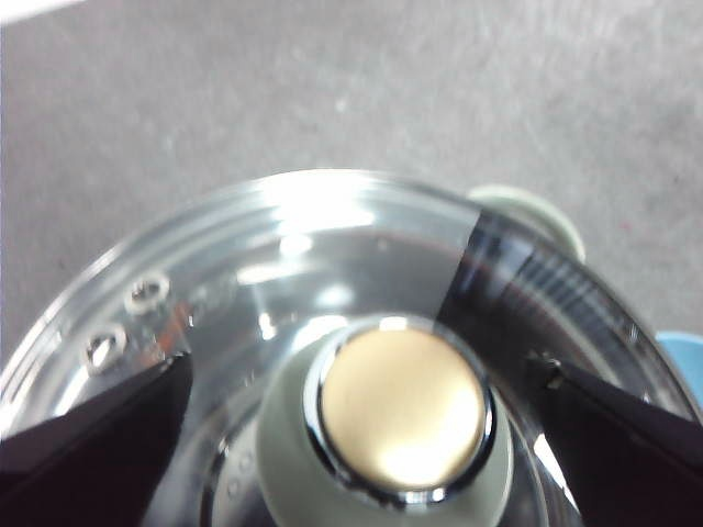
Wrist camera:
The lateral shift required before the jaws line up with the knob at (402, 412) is 1.0 centimeters right.
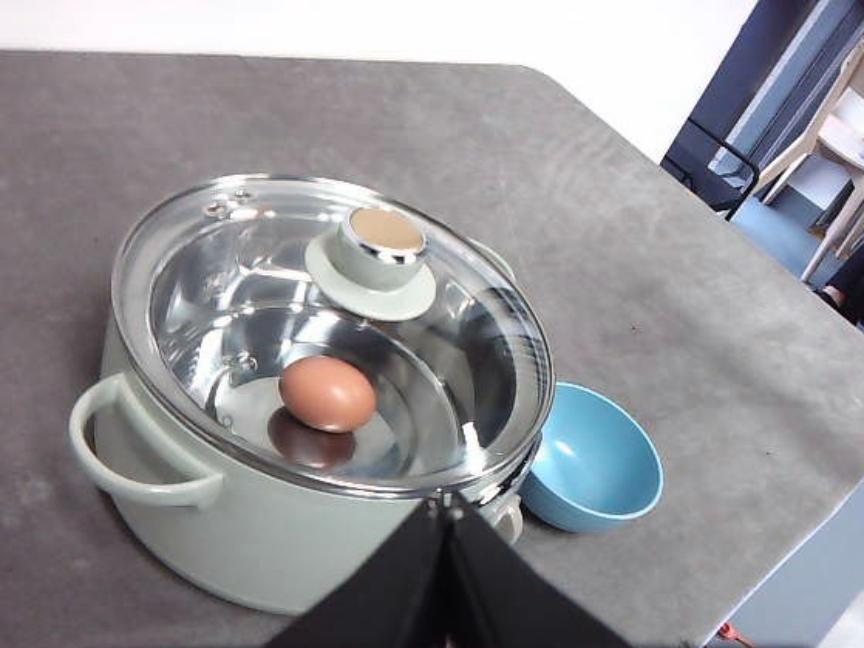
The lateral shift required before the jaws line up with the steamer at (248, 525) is 8.8 centimeters left.
